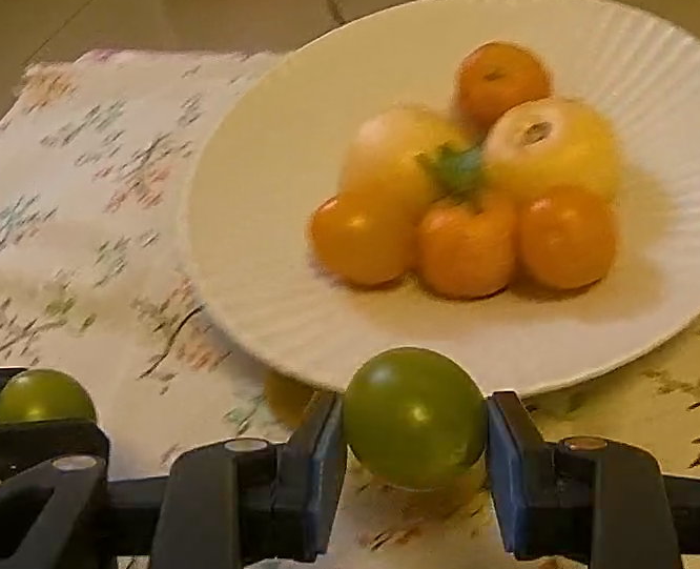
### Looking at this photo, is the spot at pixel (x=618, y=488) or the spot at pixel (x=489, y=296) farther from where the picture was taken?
the spot at pixel (x=489, y=296)

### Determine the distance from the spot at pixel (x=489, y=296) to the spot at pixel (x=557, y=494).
16.3 cm

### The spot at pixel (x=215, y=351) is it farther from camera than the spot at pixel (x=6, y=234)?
no

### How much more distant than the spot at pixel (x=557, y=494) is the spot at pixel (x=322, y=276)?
17.4 cm

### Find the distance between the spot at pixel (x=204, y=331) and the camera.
29.3 cm

